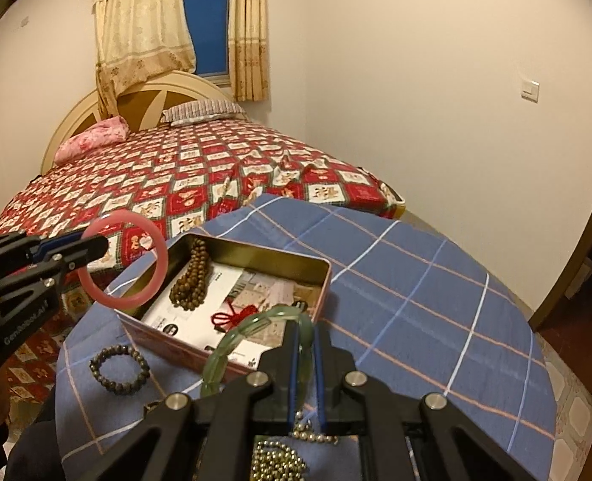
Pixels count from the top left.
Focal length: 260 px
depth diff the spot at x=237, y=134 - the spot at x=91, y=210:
68.6 centimetres
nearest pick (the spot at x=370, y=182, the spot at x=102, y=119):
The spot at x=370, y=182
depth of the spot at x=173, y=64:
163.9 centimetres
